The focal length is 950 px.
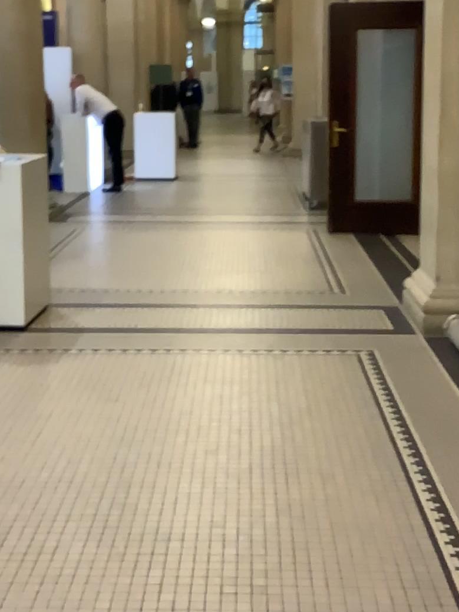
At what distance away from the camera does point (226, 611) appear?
2733 mm

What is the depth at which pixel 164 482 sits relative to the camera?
351 cm

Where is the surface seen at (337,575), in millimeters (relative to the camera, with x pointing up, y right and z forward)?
(-789, 318, 2919)

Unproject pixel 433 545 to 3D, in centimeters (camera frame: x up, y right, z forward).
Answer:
(-74, 64, 308)

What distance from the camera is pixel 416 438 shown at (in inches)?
155

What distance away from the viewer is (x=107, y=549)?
3055 millimetres

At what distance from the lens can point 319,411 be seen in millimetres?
4233

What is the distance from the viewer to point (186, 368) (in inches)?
190

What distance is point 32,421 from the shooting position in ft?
13.5

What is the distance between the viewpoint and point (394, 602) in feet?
9.12

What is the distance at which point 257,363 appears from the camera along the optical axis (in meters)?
4.92
